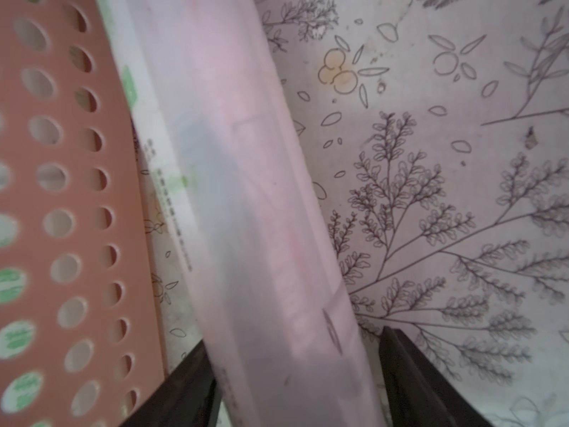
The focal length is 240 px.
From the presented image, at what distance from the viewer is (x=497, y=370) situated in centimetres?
8.7

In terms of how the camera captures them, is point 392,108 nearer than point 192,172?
No

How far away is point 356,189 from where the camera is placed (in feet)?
0.31

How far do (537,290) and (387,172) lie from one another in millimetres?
67

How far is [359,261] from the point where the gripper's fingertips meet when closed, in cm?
3.9

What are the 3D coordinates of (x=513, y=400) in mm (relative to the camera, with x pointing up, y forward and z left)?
(-67, 86, -88)

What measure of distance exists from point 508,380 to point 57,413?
0.16 m

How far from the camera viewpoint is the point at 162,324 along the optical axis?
12.6 centimetres

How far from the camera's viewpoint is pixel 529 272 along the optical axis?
81mm

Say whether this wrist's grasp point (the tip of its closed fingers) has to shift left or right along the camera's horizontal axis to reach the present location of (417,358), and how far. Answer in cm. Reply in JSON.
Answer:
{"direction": "right", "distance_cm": 3.2}

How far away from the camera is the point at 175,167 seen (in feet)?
0.22

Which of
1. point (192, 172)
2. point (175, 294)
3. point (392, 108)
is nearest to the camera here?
point (192, 172)

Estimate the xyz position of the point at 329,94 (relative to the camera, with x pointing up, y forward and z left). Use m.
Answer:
(0.044, 0.094, -0.018)

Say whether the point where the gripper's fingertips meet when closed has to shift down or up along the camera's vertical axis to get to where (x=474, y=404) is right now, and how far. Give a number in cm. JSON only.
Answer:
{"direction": "down", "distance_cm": 2.1}

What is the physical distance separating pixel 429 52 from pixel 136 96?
98 millimetres

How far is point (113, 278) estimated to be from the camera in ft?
0.34

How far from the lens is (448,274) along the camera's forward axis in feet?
0.29

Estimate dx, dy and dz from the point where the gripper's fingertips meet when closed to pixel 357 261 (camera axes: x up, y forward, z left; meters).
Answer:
(0.031, 0.002, -0.023)

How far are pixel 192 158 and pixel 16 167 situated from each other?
0.06 meters

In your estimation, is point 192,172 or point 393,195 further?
point 393,195

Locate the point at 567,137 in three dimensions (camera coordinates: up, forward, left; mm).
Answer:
(24, 74, -97)

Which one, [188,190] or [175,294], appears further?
[175,294]

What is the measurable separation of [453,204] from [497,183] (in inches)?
0.62

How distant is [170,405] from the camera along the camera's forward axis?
0.216 ft

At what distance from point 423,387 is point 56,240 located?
11.8 centimetres

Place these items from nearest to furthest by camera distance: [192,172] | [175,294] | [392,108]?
[192,172] → [392,108] → [175,294]

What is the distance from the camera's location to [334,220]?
0.10 metres
